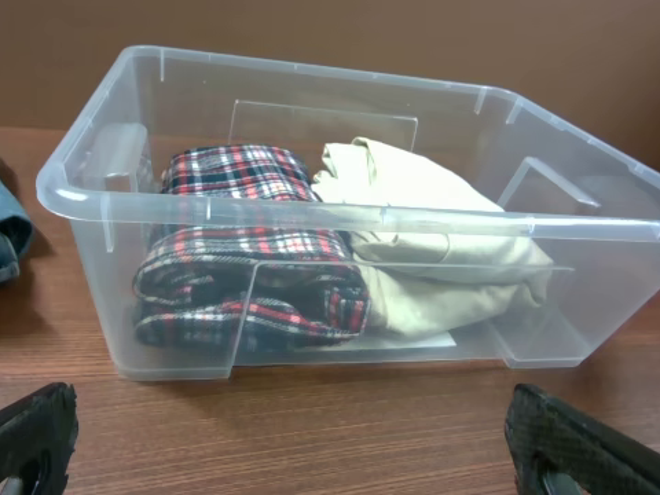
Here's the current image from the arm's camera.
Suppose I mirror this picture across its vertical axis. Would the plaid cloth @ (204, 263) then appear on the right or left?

right

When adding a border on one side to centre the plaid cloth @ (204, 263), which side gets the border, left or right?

left

